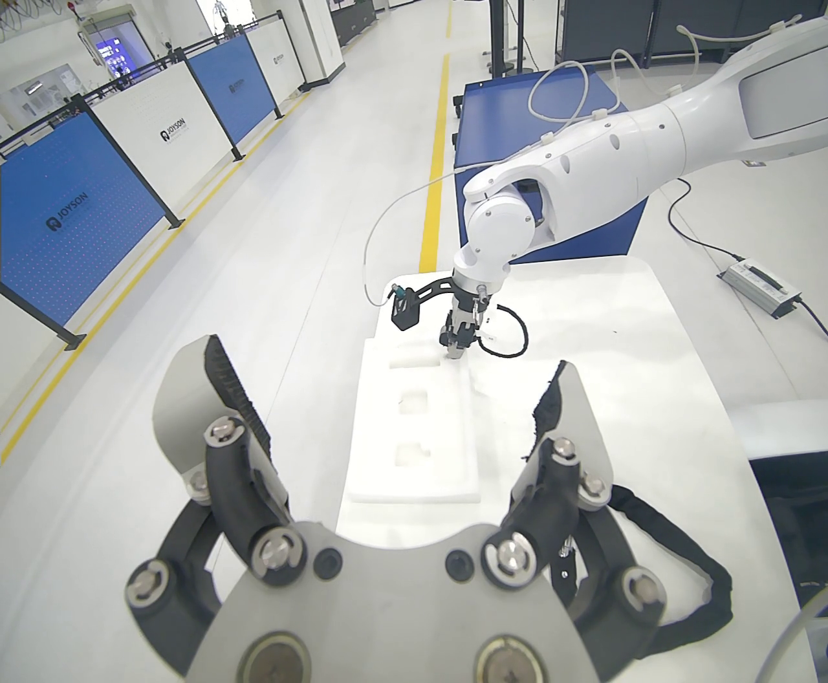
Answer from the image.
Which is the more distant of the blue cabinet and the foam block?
Probably the blue cabinet.
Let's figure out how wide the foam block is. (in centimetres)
Somewhere near 19.8 centimeters.
